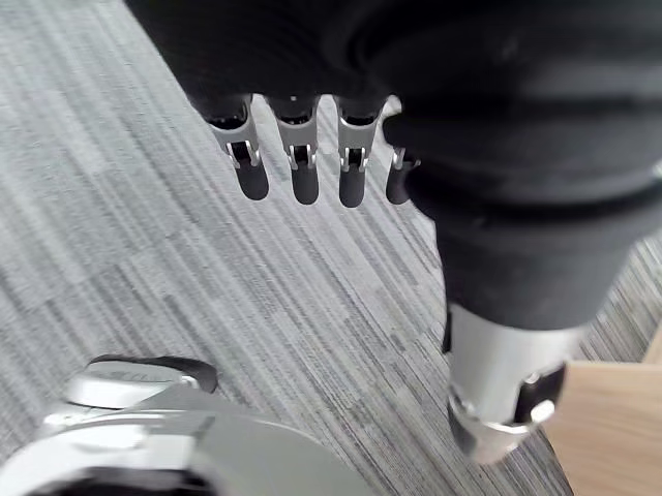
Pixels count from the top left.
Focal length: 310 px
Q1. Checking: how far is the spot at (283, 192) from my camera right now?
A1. 27in

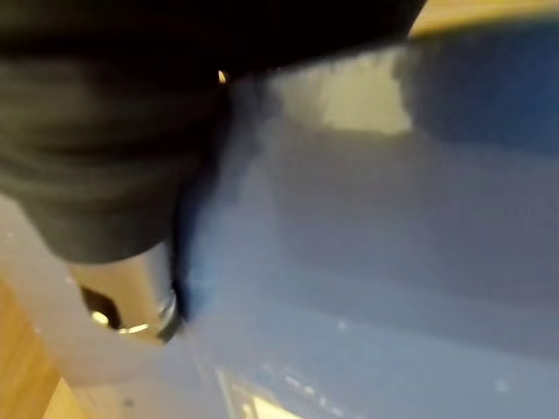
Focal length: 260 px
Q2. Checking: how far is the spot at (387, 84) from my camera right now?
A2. 4in

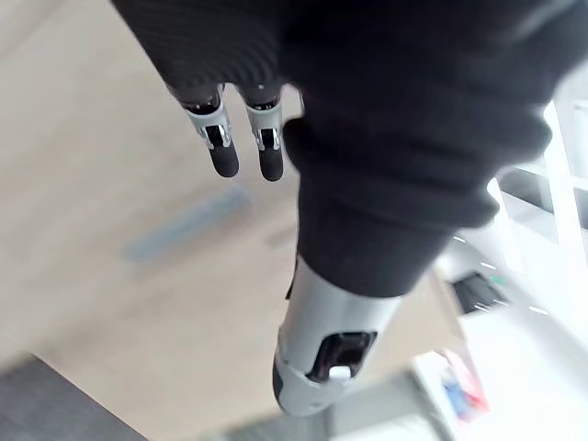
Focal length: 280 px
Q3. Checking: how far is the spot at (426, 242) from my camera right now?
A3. 4in

